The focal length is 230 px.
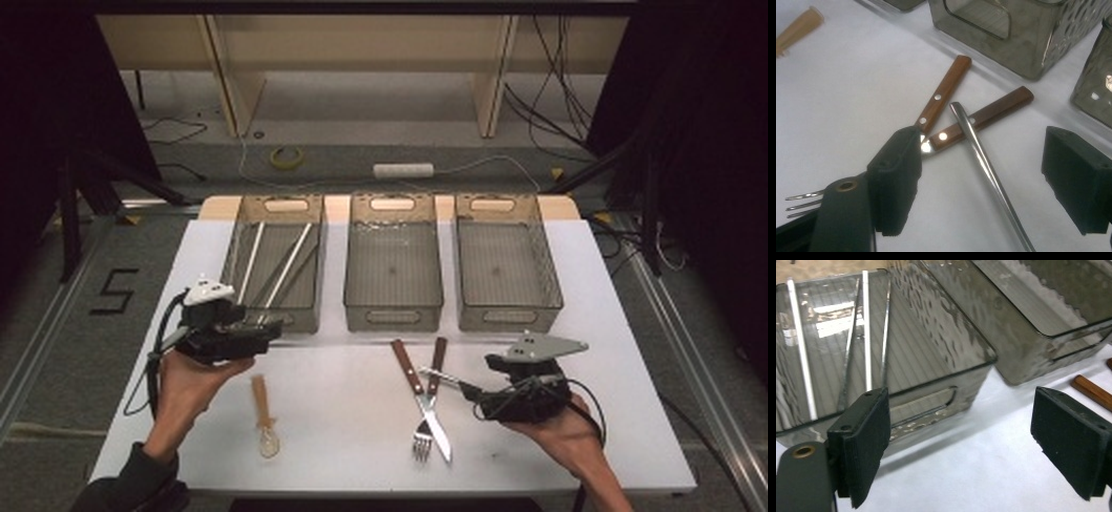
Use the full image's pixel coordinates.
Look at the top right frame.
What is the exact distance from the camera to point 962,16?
9.33 inches

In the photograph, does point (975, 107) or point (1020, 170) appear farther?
point (975, 107)

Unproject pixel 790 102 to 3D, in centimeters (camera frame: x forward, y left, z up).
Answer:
(24.0, 15.4, 2.4)

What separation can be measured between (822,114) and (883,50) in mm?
100

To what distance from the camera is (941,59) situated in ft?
0.814

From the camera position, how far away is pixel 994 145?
0.600 ft

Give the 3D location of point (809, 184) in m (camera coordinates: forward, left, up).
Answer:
(0.186, 0.105, -0.046)

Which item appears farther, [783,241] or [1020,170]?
[1020,170]

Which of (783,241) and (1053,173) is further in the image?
(1053,173)

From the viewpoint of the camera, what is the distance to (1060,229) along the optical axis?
5.63 inches

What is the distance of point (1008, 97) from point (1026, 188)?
3.10 inches

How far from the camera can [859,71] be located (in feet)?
0.830

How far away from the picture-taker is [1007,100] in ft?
0.636

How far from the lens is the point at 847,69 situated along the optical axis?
0.257 m

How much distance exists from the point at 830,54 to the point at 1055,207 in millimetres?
282

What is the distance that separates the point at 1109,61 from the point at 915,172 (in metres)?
0.145

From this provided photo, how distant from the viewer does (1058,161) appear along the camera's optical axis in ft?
0.282
